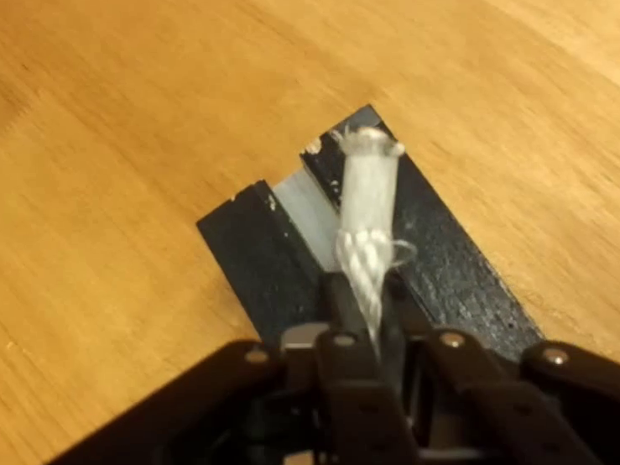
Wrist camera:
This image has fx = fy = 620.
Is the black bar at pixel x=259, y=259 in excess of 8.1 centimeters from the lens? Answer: Yes
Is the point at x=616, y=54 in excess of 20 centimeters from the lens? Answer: Yes
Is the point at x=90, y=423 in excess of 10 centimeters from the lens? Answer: Yes
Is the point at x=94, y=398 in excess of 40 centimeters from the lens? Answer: No
